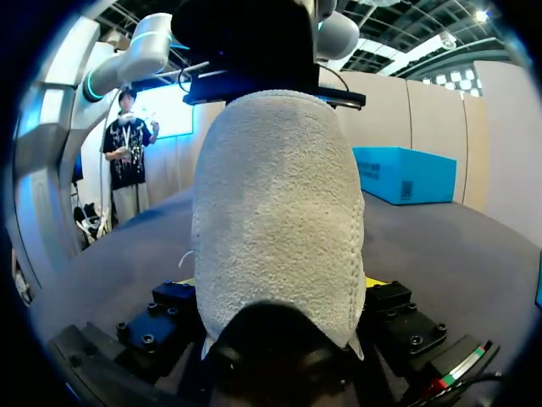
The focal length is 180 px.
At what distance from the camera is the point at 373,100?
148.4 centimetres

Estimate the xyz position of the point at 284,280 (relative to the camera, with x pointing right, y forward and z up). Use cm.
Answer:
(0.1, 5.3, -2.2)

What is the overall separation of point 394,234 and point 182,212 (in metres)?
0.417

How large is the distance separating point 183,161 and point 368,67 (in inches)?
147.74

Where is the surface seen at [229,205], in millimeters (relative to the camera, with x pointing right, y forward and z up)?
(-19, 61, 1)

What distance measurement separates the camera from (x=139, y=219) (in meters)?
0.312

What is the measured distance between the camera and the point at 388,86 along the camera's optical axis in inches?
54.15

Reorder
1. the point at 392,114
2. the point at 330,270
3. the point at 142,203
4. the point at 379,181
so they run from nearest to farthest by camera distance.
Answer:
1. the point at 330,270
2. the point at 379,181
3. the point at 142,203
4. the point at 392,114

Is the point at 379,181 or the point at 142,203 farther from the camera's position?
the point at 142,203

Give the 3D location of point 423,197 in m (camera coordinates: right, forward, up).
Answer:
(0.383, 0.373, 0.029)

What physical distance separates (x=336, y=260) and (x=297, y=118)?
54 millimetres

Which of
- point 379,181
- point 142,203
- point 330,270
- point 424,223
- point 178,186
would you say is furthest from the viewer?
point 178,186

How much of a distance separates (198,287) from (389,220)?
1.064 feet

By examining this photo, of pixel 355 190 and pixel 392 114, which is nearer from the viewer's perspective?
pixel 355 190

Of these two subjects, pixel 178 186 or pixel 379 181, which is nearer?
pixel 379 181

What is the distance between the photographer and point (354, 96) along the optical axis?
3.50 inches

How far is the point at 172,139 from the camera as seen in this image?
164.2 centimetres

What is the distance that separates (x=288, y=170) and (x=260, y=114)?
0.026 meters

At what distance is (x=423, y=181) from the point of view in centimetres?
36.0

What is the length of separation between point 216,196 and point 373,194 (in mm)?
499

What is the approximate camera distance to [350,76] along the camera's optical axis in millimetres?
1474

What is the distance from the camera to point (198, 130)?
168.3 centimetres

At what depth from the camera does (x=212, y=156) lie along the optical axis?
0.216 feet
